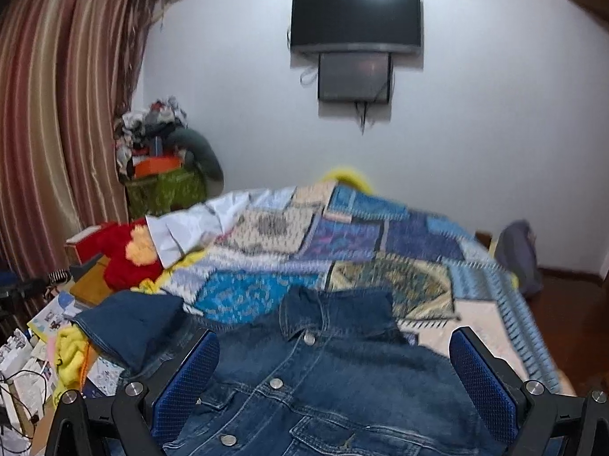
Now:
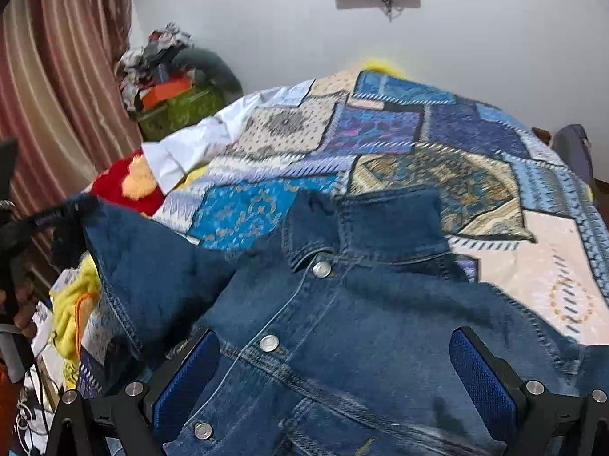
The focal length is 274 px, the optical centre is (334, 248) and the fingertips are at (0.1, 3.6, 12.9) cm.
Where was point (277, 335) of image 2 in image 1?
[281, 379]
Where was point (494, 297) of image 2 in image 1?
[427, 353]
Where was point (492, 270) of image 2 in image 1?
[427, 340]
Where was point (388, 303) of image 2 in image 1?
[356, 358]
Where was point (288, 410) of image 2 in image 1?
[294, 423]
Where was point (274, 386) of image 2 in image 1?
[282, 408]
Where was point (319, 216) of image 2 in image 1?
[305, 303]
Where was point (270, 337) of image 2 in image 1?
[276, 379]
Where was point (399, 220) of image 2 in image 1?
[363, 308]
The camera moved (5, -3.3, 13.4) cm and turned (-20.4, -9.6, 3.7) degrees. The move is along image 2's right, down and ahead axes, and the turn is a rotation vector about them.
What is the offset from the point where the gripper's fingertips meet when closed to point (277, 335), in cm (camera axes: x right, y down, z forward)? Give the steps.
Same point in image 1: (281, 379)
Lens distortion: too large to triangulate
Depth by eye: about 24.3 cm
Right of the camera: about -5.3 cm
Down from the camera: about 8.1 cm
From the fingertips = (right, down, depth) - fingertips = (-5.3, 8.1, 24.3) - (0.1, 3.6, 12.9) = (-5.4, 4.5, 11.4) cm
Between the fingers? no
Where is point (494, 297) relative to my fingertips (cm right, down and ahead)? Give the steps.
Same point in image 1: (427, 353)
Lens distortion: too large to triangulate
Depth by eye: about 20.4 cm
Right of the camera: about 13.8 cm
Down from the camera: about 4.2 cm
From the fingertips = (right, down, depth) - fingertips = (13.8, 4.2, 20.4) - (0.1, 3.6, 12.9) = (13.7, 0.6, 7.5) cm
Between the fingers? no
